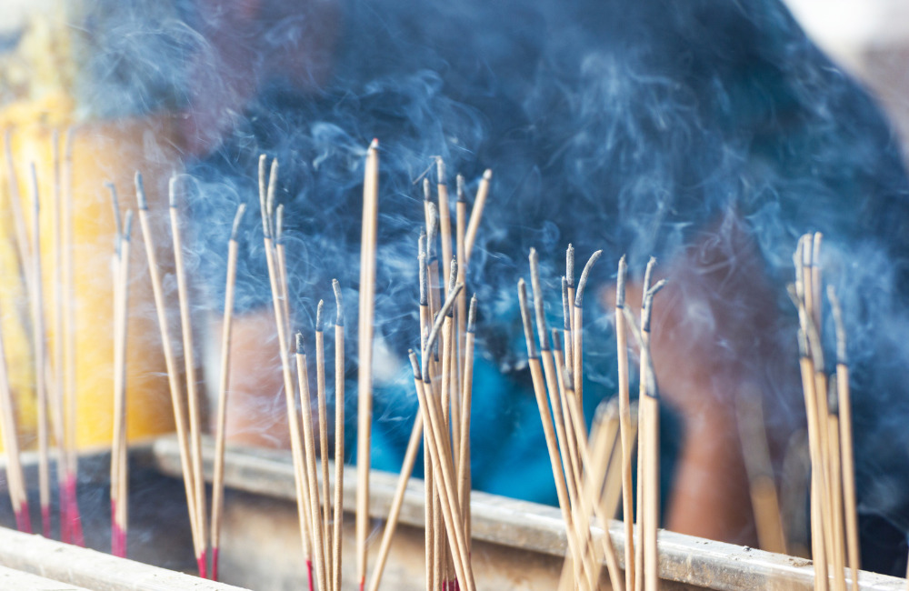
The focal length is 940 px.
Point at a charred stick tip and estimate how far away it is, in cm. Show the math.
Position in the image: (838, 325)
Edges: (832, 285), (844, 365)
Size in pixels = sqrt((844 - 832)^2 + (365 - 285)^2) = 81 px
Real size ≈ 3.4 cm
Depth = focal length * real size / size in pixels = 940 * 3.4 / 81 = 39.5 cm
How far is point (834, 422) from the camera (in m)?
0.415
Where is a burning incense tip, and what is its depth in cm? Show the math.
Position in the image: (525, 317)
Edges: (520, 278), (533, 358)
Size in pixels = sqrt((533 - 520)^2 + (358 - 278)^2) = 81 px
Real size ≈ 4.0 cm
Depth = focal length * real size / size in pixels = 940 * 4.0 / 81 = 46.4 cm
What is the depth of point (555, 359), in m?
0.460
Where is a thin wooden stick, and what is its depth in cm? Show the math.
Position in the image: (284, 365)
Edges: (263, 155), (310, 587)
Size in pixels = sqrt((310 - 263)^2 + (587 - 155)^2) = 435 px
Real size ≈ 25.5 cm
Depth = focal length * real size / size in pixels = 940 * 25.5 / 435 = 55.1 cm
